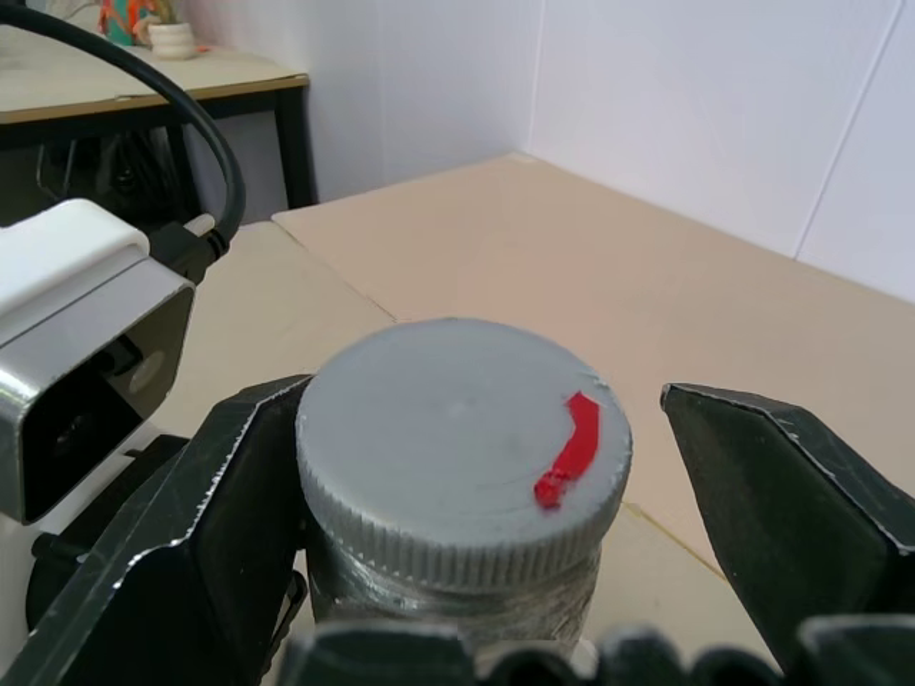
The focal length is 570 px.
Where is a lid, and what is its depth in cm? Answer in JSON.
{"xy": [461, 445], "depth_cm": 7.0}
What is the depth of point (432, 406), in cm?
7.6
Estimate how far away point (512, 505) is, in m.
0.064
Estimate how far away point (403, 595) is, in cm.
6.7
